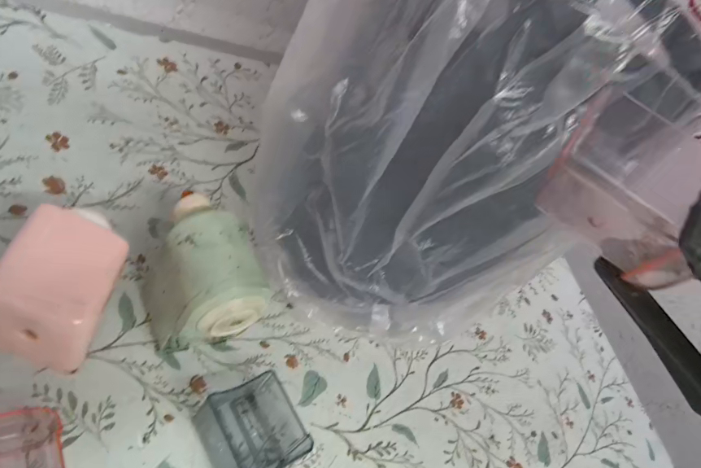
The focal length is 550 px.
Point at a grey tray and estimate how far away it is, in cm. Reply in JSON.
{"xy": [254, 428], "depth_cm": 37.2}
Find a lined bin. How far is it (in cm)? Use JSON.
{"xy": [458, 140], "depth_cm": 30.4}
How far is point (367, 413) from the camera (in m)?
0.43
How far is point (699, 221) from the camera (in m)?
0.16
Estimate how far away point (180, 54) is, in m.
0.51
